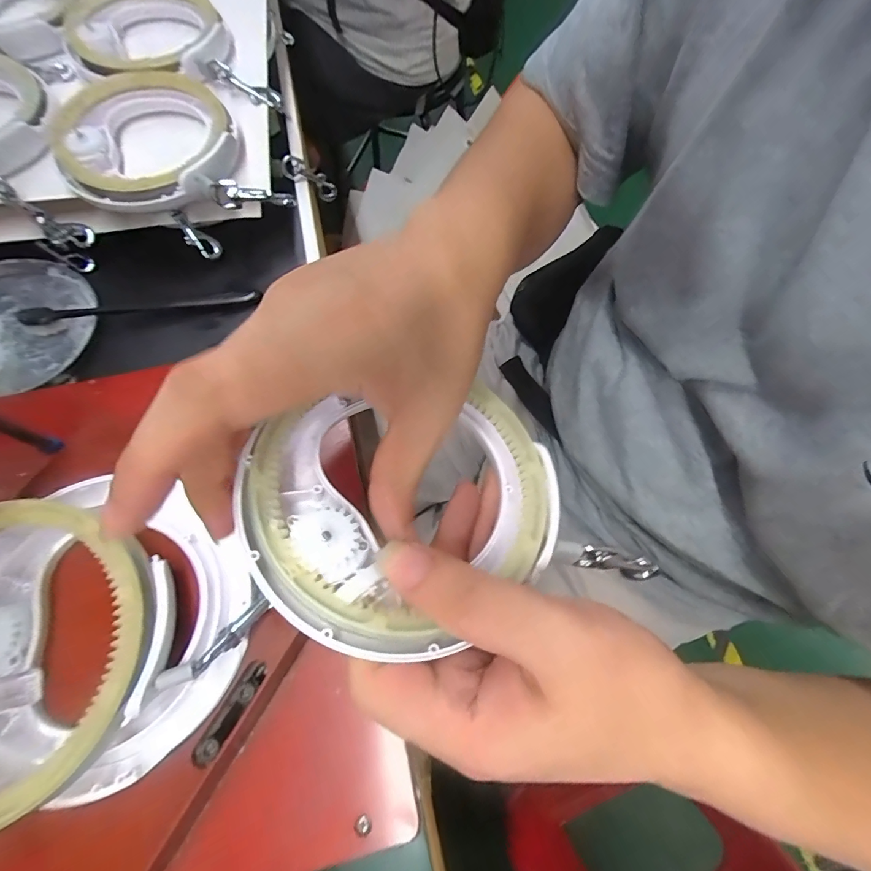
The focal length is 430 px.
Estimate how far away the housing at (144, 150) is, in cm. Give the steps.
Edges: (49, 143), (241, 144)
True span ≈ 14.8 cm
Apparent span = √((241 - 49)² + (144 - 143)²) = 192 px
Distance = focal length × true span / apparent span = 430 × 14.8 / 192 = 33.1 cm
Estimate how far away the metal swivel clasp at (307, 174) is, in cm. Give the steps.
Edges: (282, 160), (337, 196)
True span ≈ 6.5 cm
Apparent span = √((337 - 282)² + (196 - 160)²) = 66 px
Distance = focal length × true span / apparent span = 430 × 6.5 / 66 = 42.3 cm
